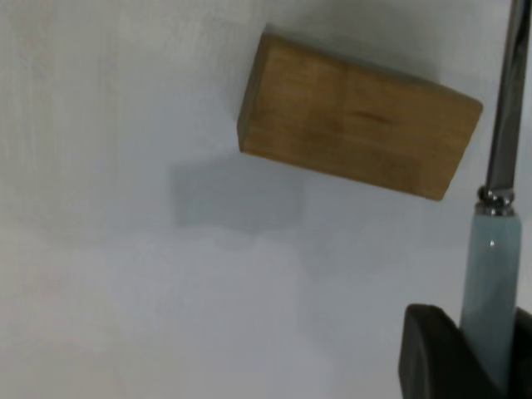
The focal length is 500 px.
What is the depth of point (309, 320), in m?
0.21
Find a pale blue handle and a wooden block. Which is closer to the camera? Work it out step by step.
Pale blue handle: at (488, 312), depth ≈ 10.7 cm
Wooden block: at (320, 112), depth ≈ 14.5 cm
Compare the depths: 10.7 < 14.5
Closer to the camera: pale blue handle
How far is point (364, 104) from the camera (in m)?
0.14
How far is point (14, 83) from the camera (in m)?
0.16
